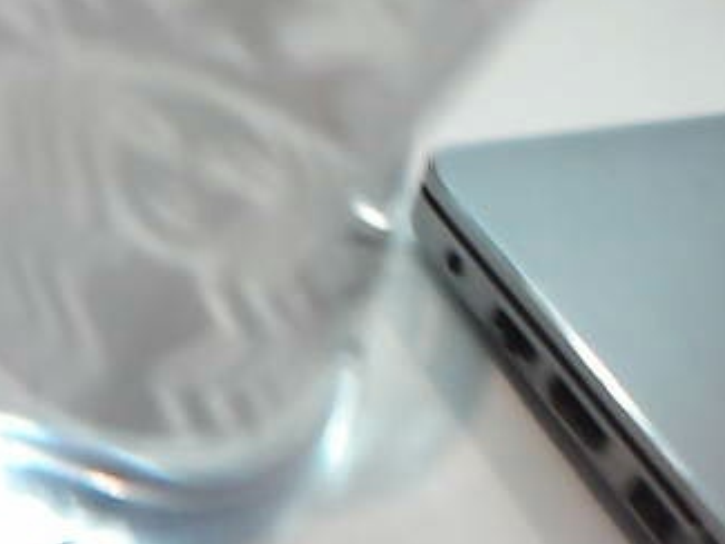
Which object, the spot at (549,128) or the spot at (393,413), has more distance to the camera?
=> The spot at (549,128)
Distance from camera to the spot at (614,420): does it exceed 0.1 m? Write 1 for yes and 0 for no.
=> 1
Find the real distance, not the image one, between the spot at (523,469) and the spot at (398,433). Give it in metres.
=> About 0.023 m
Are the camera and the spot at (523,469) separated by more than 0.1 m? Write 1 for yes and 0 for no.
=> 1
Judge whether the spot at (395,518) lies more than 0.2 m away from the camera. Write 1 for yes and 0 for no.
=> 0
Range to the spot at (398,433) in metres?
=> About 0.175 m
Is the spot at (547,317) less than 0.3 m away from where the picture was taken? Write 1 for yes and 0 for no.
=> 1
